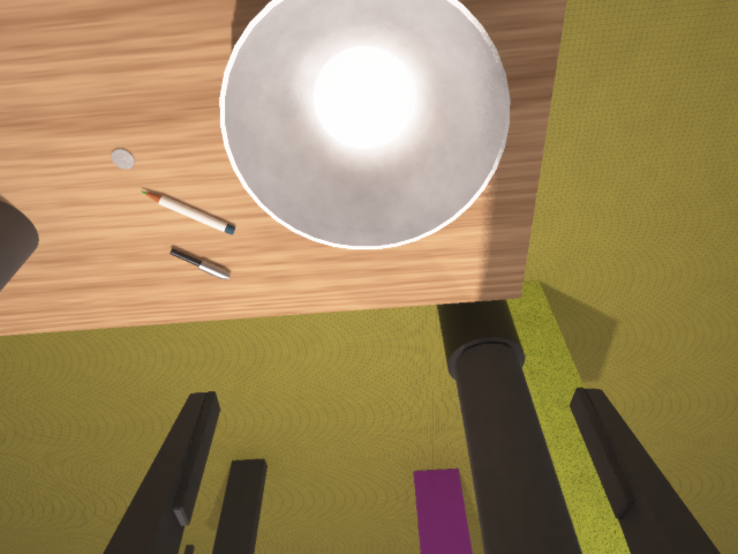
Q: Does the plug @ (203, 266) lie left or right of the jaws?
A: Left.
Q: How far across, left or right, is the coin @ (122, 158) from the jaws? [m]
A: 0.212 meters left.
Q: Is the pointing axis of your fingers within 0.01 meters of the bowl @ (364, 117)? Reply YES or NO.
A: NO.
